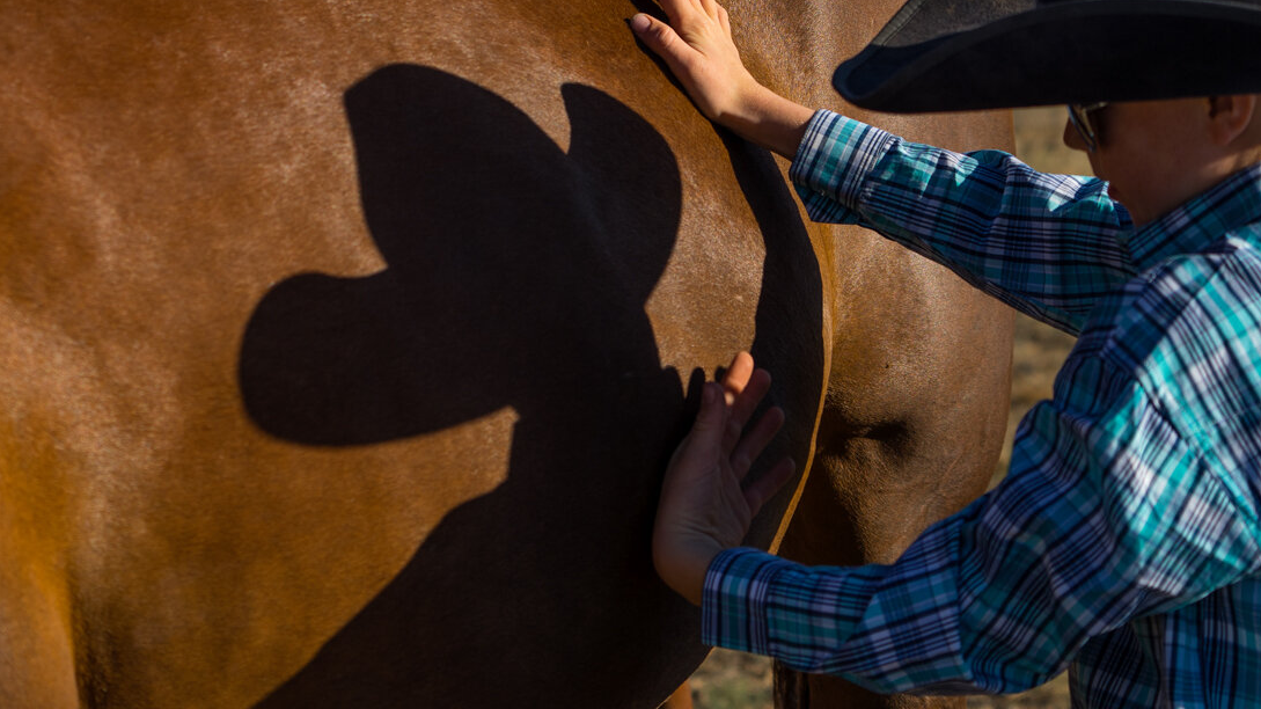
range the shirt collar near (1248, 199) to the shirt cuff near (837, 165) (m): 0.4
the shirt collar depth estimate (m): 1.1
the spot at (530, 175) / the spot at (356, 414) distance (m): 0.2
camera depth of the shirt cuff near (837, 165) (m): 1.4
estimated depth of the spot at (356, 414) (m): 1.2
dist the spot at (1200, 168) to the spot at (547, 329) (m): 0.4
camera-to-spot at (547, 329) distance (m): 1.3
measured depth of the spot at (1200, 168) (m): 1.2
